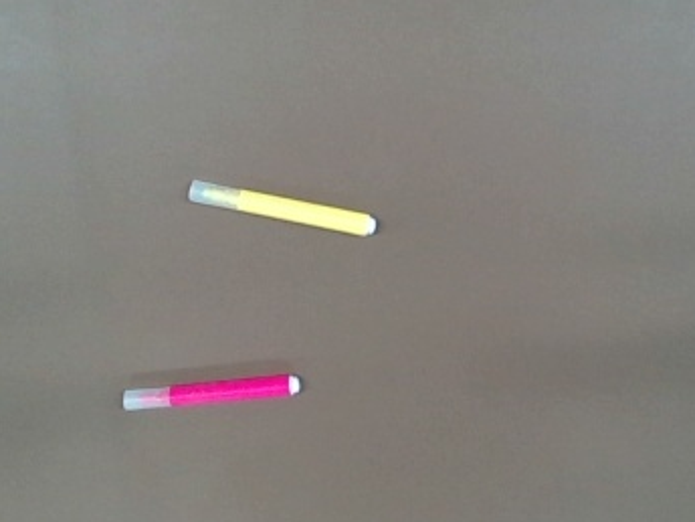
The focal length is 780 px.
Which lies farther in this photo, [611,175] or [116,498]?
[116,498]

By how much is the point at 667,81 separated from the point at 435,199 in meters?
0.18

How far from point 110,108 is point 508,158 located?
11.09 inches

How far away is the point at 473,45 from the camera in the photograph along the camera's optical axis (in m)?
0.54

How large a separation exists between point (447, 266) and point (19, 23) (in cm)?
34.3

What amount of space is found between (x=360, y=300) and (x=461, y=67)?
7.07 inches

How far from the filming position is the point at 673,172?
1.804 feet

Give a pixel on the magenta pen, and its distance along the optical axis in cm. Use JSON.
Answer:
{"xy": [213, 393], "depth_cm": 59.3}

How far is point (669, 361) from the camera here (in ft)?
1.91

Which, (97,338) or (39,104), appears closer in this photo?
(39,104)

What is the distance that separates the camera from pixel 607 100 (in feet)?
1.77

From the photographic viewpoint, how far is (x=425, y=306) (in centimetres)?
57.6

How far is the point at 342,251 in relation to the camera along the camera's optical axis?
0.57m

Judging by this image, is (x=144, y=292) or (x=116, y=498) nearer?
(x=144, y=292)

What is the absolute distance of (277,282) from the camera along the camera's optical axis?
575mm

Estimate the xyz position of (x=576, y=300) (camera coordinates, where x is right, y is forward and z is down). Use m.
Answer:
(0.168, 0.572, 0.029)

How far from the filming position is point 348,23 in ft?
1.75

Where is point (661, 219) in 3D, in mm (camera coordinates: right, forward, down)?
(225, 557, -30)

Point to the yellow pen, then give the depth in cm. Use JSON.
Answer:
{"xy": [281, 209], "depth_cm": 55.6}
